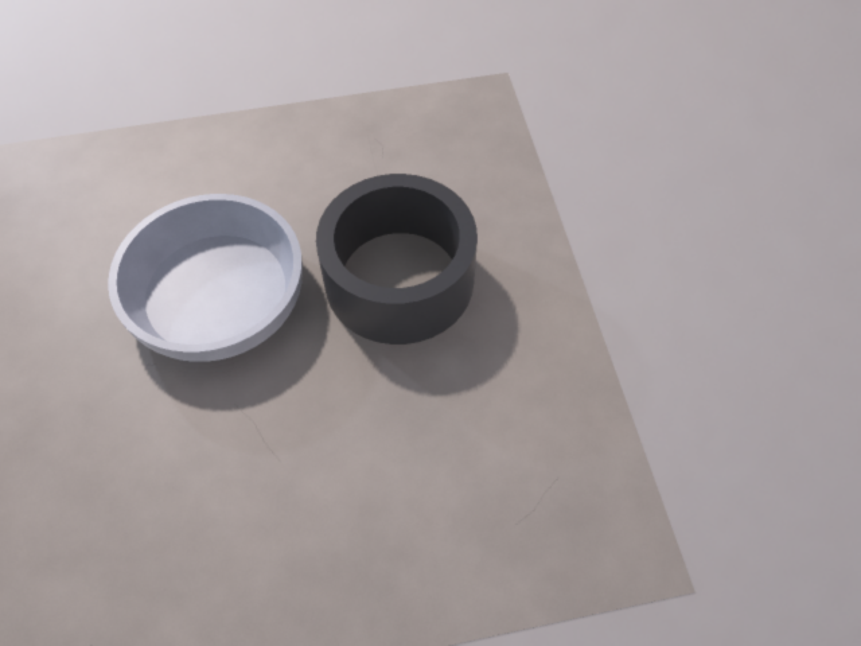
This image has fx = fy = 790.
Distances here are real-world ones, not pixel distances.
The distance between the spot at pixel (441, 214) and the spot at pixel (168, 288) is 0.182m.
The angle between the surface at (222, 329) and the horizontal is 0 deg.
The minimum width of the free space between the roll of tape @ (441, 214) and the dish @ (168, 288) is 0.011m.
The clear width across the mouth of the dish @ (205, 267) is 0.107m.
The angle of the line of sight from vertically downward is 31 deg.
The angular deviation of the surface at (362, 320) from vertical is 0 deg.
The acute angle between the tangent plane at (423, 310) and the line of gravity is 0 deg.
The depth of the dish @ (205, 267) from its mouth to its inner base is 0.026m.
